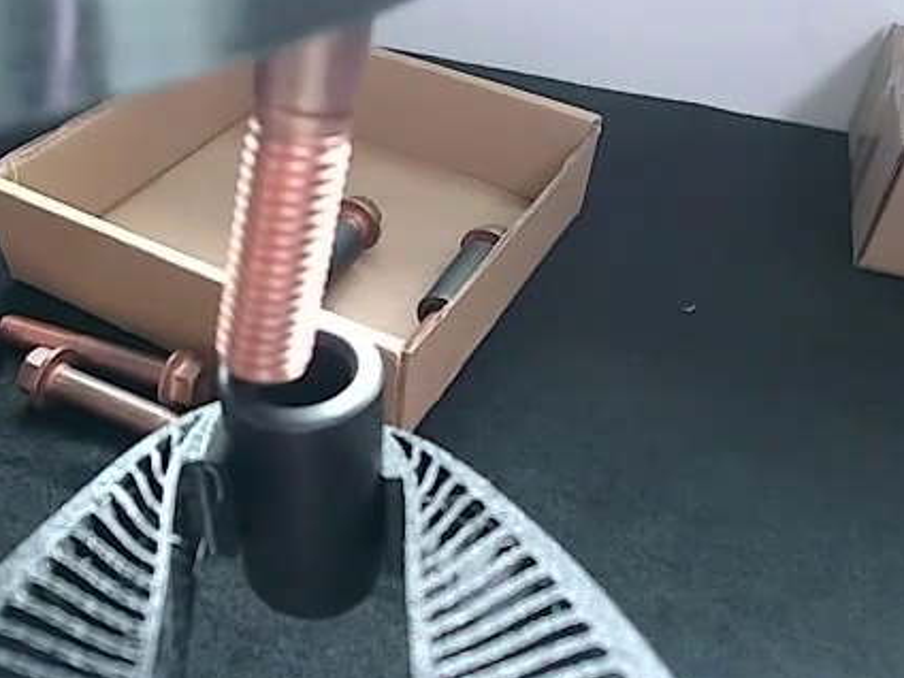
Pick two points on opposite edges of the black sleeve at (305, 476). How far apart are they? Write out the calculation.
Real span: about 1.9 cm
Edge pixels: (226, 479), (380, 474)
Span in pixels = sqrt((380 - 226)^2 + (479 - 474)^2) = 154 px
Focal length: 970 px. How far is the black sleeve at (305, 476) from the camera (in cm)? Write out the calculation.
Distance from the camera = focal length * real span / span in pixels = 970 * 1.9 / 154 = 12.0 cm
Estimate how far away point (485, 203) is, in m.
0.38
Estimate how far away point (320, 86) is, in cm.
9.0
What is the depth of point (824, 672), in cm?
23.5
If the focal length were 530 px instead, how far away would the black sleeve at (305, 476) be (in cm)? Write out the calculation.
Distance from the camera = focal length * real span / span in pixels = 530 * 1.9 / 154 = 6.5 cm
